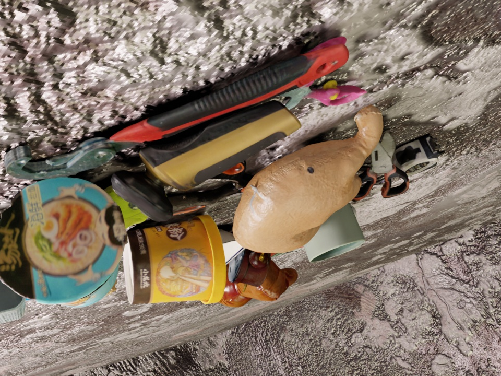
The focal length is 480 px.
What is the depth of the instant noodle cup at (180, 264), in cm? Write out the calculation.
Opposite edges: (123, 260), (225, 260)
Physical size across the view ≈ 13.5 cm
Apparent size = 225 - 123 = 102 px
Distance = focal length · physical size / apparent size = 480 · 13.5 / 102 = 63.5 cm
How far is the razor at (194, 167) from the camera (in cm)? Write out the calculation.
Opposite edges: (130, 202), (276, 100)
Physical size across the view ≈ 15.3 cm
Apparent size = √((276 - 130)² + (202 - 100)²) = 178 px
Distance = focal length · physical size / apparent size = 480 · 15.3 / 178 = 41.3 cm
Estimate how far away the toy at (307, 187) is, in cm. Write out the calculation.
Opposite edges: (241, 245), (380, 111)
Physical size across the view ≈ 21.5 cm
Apparent size = √((380 - 241)² + (245 - 111)²) = 193 px
Distance = focal length · physical size / apparent size = 480 · 21.5 / 193 = 53.5 cm
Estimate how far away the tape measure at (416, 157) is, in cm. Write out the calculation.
Opposite edges: (399, 168), (443, 151)
Physical size across the view ≈ 6.7 cm
Apparent size = √((443 - 399)² + (168 - 151)²) = 47 px
Distance = focal length · physical size / apparent size = 480 · 6.7 / 47 = 68.4 cm
